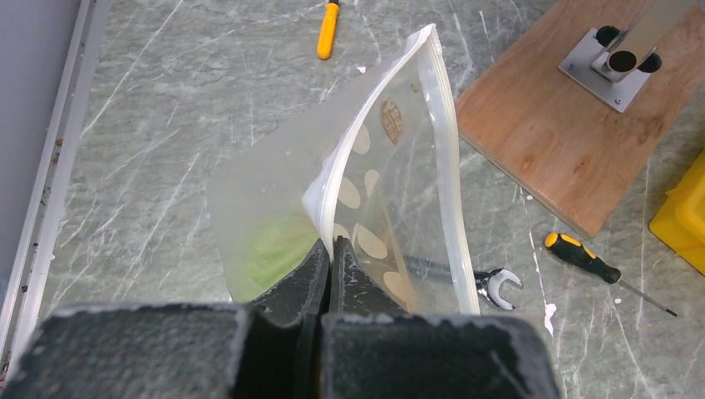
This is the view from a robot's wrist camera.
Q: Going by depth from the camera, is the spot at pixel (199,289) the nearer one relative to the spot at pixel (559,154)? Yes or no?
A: Yes
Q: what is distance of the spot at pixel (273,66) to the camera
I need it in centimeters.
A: Roughly 45.0 cm
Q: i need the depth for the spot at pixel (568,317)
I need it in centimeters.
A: Roughly 37.6 cm
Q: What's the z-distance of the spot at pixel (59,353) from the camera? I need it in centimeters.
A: Roughly 3.1 cm
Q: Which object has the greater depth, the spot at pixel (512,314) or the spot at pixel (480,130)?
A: The spot at pixel (480,130)
